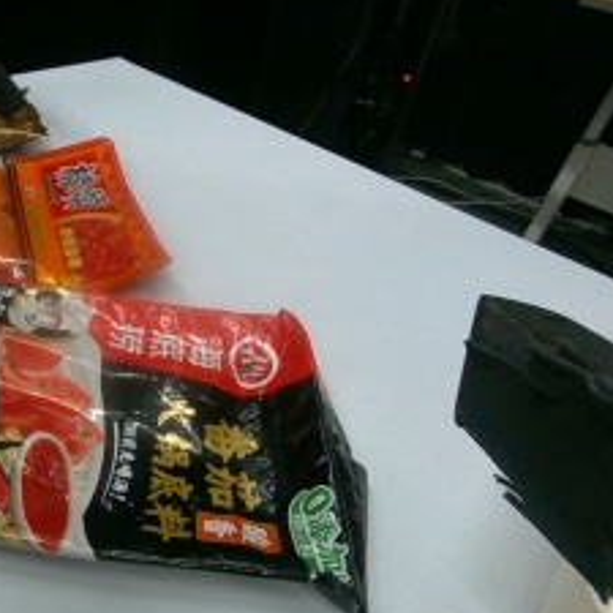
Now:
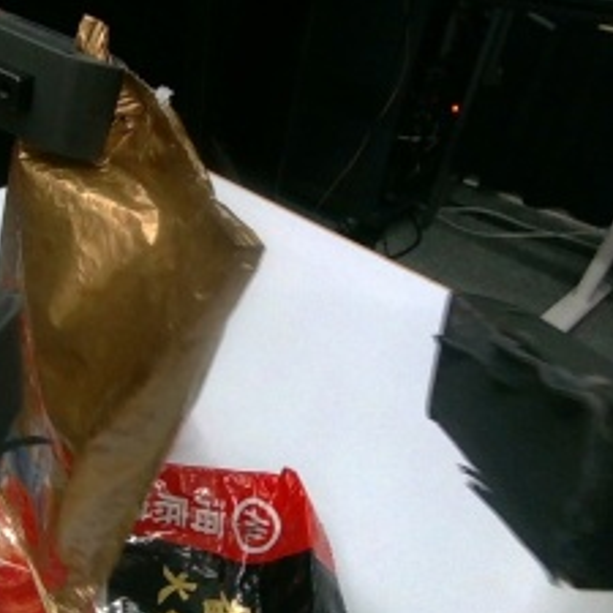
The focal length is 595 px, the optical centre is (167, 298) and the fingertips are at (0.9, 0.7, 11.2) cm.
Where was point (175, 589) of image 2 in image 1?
[175, 414]
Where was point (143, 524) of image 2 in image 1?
[138, 358]
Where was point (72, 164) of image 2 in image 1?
out of view
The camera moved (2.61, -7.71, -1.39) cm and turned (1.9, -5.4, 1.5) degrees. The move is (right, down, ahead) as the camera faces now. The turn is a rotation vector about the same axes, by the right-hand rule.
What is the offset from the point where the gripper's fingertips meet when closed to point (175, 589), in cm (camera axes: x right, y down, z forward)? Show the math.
Match in image 1: (175, 414)
Lens distortion: small
Without the rotation = (175, 414) rotated by (-1.9, 5.4, -1.5) degrees = (235, 434)
Parallax in y = 434 - 589 = -155 px
Pixels from centre = 434 - 298 = 136 px
Depth = (focal length * move down - pixels from centre * move ahead) / parallax = (595 * (-7.71) - 136 * (-1.39)) / (-155) = (-4587.45 - (-189.04)) / (-155) = -4398.41 / (-155) = 28.4 cm
Right of the camera = (x - centre x) * depth / focal length = (175 - 167) * 28.4 / 595 = 0.4 cm
Down from the camera = (y - centre y) * depth / focal length = (589 - 298) * 28.4 / 595 = 13.9 cm
From the fingertips = (right, down, depth) - fingertips = (0.4, 13.9, 28.4) - (0.9, 0.7, 11.2) = (-0.5, 13.2, 17.2) cm
Would closing now pinch that exact spot? no
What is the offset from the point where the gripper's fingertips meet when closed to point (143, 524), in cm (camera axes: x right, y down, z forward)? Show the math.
Match in image 1: (138, 358)
Lens distortion: small
Without the rotation = (138, 358) rotated by (-1.9, 5.4, -1.5) degrees = (196, 378)
Parallax in y = 378 - 524 = -146 px
Pixels from centre = 378 - 298 = 80 px
Depth = (focal length * move down - pixels from centre * move ahead) / parallax = (595 * (-7.71) - 80 * (-1.39)) / (-146) = (-4587.45 - (-111.2)) / (-146) = -4476.25 / (-146) = 30.7 cm
Right of the camera = (x - centre x) * depth / focal length = (143 - 167) * 30.7 / 595 = -1.2 cm
Down from the camera = (y - centre y) * depth / focal length = (524 - 298) * 30.7 / 595 = 11.7 cm
From the fingertips = (right, down, depth) - fingertips = (-1.2, 11.7, 30.7) - (0.9, 0.7, 11.2) = (-2.1, 11.0, 19.5) cm
Would closing now pinch that exact spot? no
